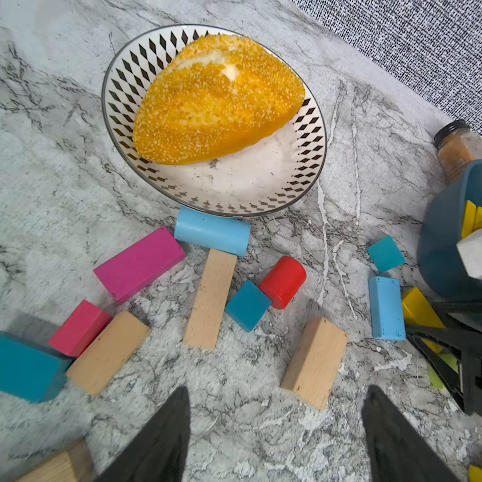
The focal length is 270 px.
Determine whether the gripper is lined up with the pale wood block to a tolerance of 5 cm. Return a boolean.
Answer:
false
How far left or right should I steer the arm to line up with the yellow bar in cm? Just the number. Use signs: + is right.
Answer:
14.7
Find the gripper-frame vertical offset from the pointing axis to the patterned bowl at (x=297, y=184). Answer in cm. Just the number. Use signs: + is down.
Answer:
-2.0
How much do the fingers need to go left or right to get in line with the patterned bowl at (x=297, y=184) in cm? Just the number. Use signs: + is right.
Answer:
2.3
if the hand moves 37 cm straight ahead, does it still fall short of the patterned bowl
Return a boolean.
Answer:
false
